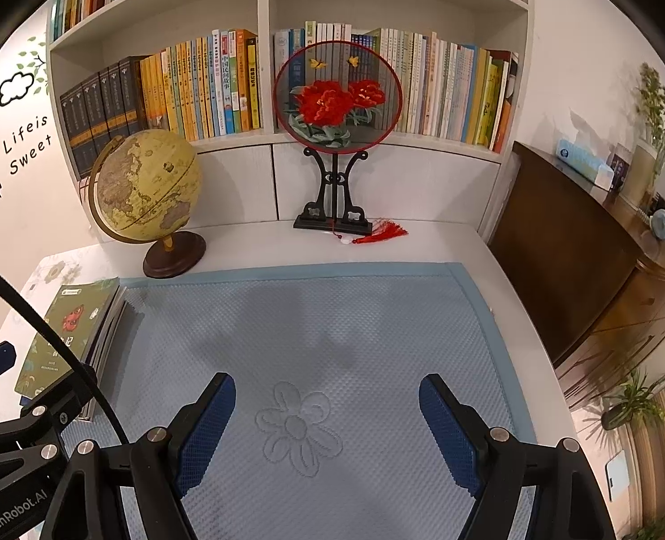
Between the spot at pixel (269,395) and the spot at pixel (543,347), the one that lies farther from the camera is the spot at pixel (543,347).
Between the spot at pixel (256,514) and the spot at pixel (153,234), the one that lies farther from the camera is the spot at pixel (153,234).
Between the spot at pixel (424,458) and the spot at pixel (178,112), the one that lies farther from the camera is the spot at pixel (178,112).
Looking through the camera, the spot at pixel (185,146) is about thirty-six centimetres away.
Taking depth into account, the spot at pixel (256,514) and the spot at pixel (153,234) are forty-one centimetres apart.
